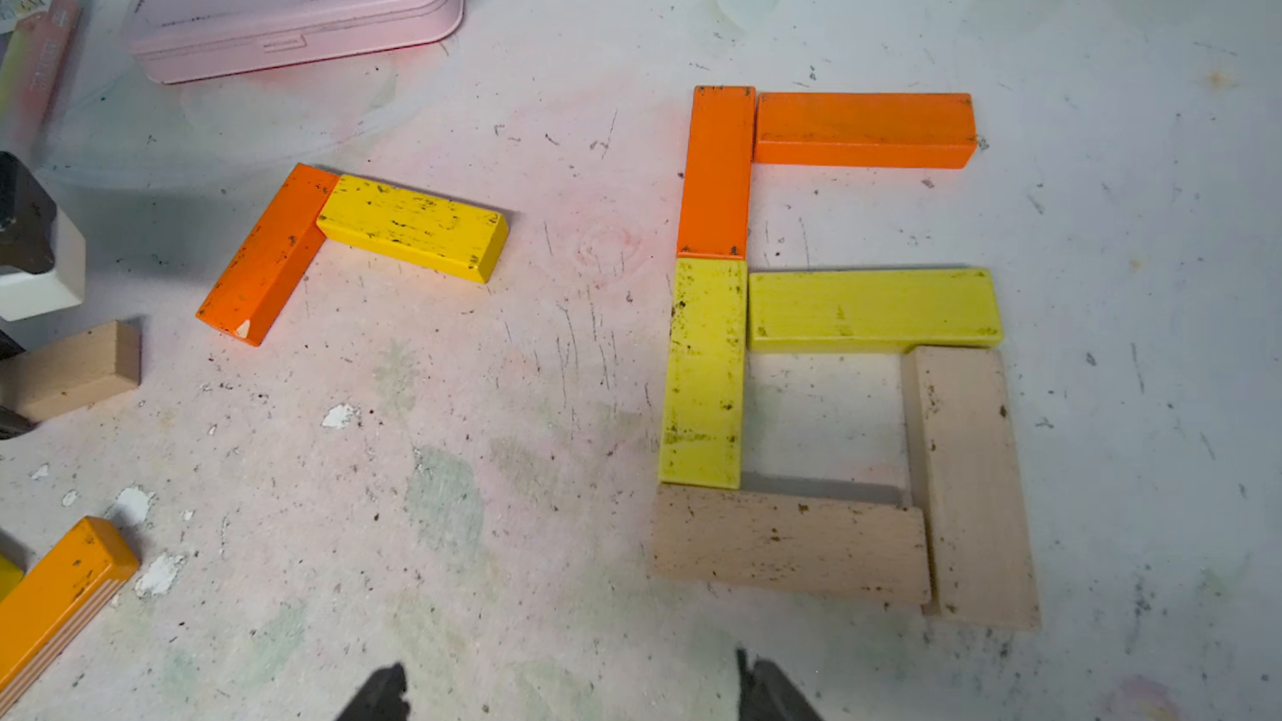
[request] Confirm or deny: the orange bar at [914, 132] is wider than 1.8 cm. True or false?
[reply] true
